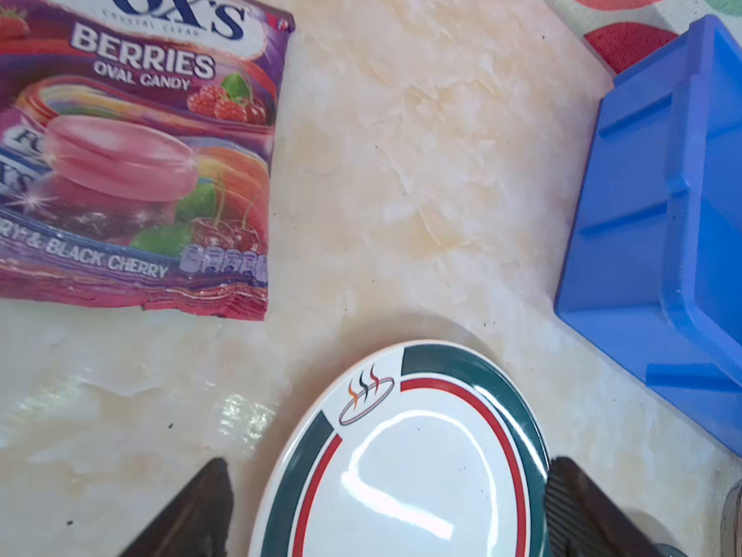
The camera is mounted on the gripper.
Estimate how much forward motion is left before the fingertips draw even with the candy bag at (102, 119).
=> Around 11.2 cm forward.
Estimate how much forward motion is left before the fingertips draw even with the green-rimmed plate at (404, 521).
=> Around 7.9 cm forward.
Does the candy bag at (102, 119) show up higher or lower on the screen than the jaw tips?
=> In the photo, the candy bag at (102, 119) appears higher than the jaw tips.
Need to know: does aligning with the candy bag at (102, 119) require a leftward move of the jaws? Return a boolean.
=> True
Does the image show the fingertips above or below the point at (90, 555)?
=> The fingertips appear above the point at (90, 555) in the image.
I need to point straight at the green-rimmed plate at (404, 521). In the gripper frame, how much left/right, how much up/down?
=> Move 0.9 cm right and 14.4 cm down.
